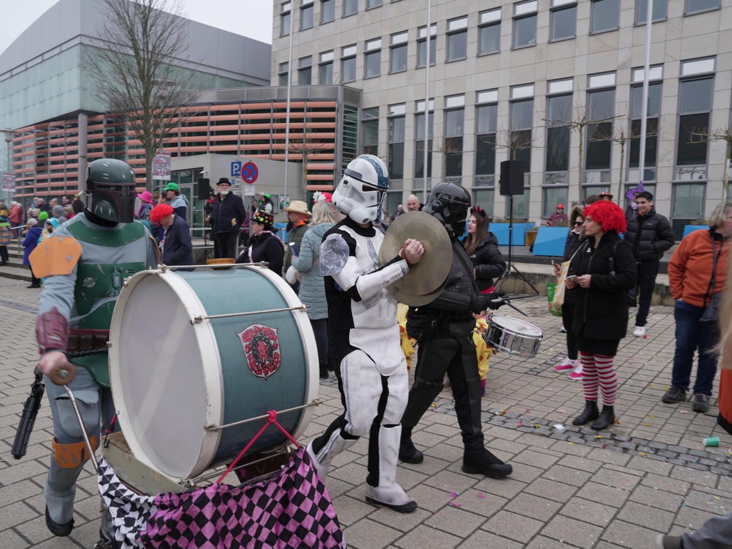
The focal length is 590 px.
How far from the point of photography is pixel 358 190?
337cm

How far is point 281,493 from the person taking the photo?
2.39 meters

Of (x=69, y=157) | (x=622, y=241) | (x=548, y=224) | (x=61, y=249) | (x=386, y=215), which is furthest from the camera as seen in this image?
(x=69, y=157)

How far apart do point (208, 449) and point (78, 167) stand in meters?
43.1

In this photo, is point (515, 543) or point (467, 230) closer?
point (515, 543)

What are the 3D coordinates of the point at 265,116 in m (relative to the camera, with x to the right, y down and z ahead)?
(-5.93, -9.33, 34.87)

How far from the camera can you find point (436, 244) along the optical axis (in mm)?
3250

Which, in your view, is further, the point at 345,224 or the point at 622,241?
the point at 622,241

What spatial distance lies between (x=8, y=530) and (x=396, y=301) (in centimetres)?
251

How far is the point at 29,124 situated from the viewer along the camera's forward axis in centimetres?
4555

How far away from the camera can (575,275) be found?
531 cm

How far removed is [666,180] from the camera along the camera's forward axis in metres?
24.7

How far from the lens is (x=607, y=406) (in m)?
5.03

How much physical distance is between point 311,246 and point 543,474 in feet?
10.6

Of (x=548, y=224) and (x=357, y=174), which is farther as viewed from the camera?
(x=548, y=224)

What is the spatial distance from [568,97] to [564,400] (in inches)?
959

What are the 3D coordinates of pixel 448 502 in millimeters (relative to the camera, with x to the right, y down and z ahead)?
(518, 1436, 3688)

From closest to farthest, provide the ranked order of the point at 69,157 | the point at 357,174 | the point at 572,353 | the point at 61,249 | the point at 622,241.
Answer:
the point at 61,249
the point at 357,174
the point at 622,241
the point at 572,353
the point at 69,157

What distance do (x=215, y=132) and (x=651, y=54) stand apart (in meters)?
23.8

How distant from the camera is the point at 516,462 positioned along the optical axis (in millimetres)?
4324

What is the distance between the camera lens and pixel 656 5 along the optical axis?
2457 centimetres

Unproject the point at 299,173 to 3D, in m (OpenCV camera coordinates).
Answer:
(-3.87, -5.91, 34.44)

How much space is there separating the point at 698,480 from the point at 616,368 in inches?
129
